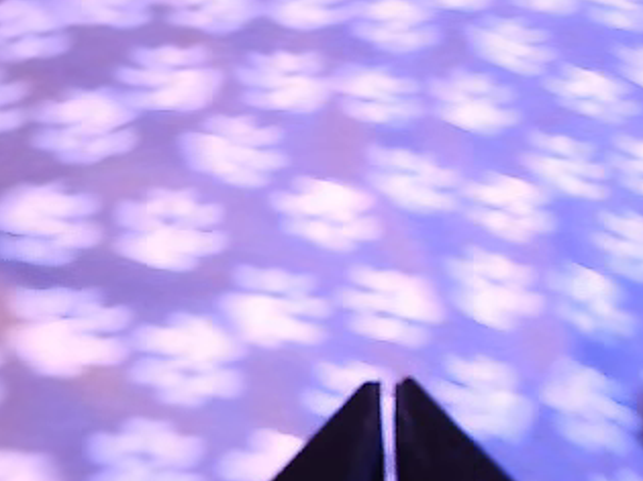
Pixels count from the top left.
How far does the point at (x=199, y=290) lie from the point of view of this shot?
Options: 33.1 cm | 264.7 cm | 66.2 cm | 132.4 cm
33.1 cm
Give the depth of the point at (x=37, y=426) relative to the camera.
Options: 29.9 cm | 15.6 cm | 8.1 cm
29.9 cm
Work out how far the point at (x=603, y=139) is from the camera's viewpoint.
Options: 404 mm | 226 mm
404 mm
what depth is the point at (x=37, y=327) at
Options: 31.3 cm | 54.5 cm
31.3 cm
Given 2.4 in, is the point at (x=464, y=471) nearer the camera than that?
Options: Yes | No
No
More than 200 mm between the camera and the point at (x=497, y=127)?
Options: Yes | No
Yes
